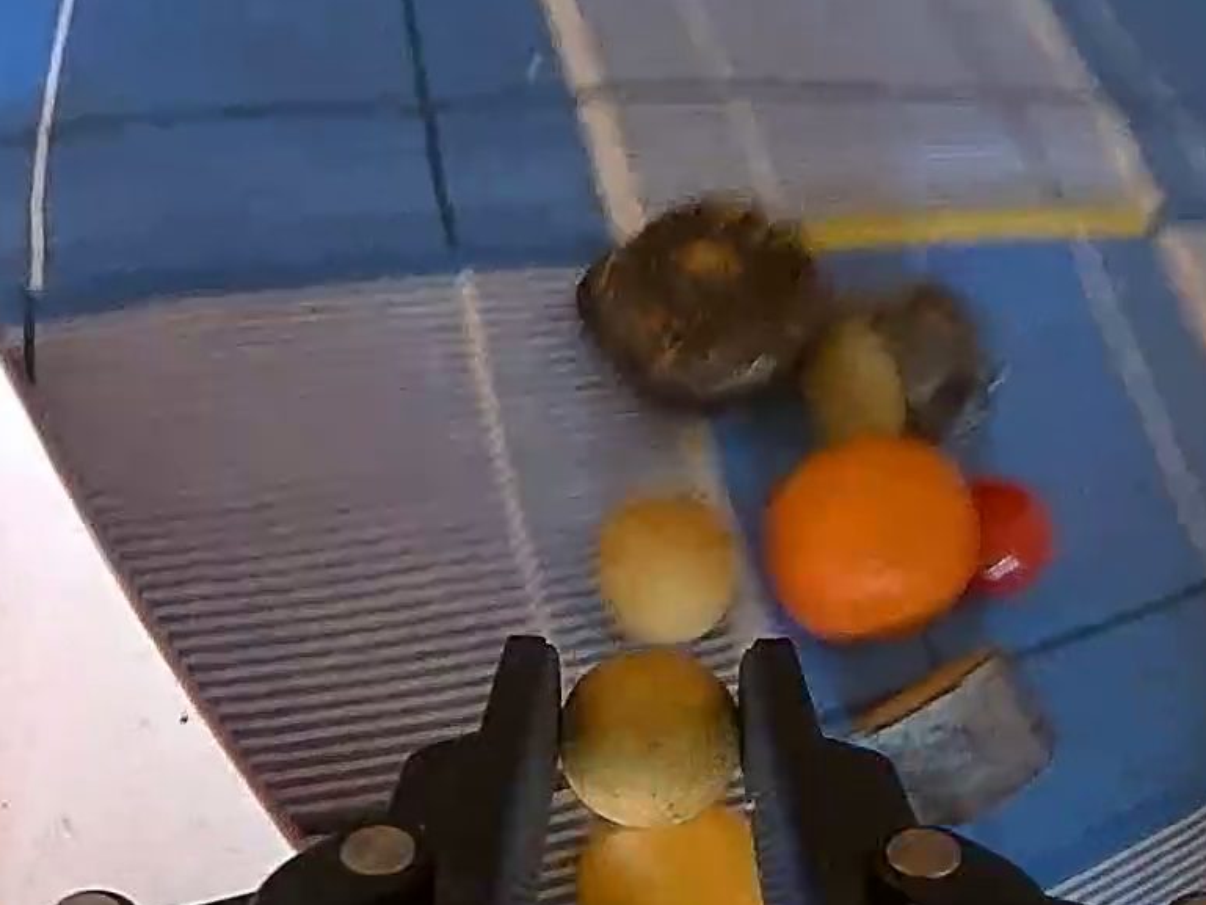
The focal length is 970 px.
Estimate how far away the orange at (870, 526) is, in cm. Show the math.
Real size ≈ 3.9 cm
Endpoints: (861, 437), (881, 636)
Size in the image = sqrt((881 - 861)^2 + (636 - 437)^2) = 200 px
Distance = focal length * real size / size in the image = 970 * 3.9 / 200 = 18.9 cm
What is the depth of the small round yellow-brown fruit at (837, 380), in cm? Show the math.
Real size ≈ 2.0 cm
Endpoints: (802, 386), (900, 372)
Size in the image = sqrt((900 - 802)^2 + (386 - 372)^2) = 99 px
Distance = focal length * real size / size in the image = 970 * 2.0 / 99 = 19.6 cm
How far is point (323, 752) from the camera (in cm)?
16.2
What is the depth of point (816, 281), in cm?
20.3
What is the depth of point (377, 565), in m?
0.181
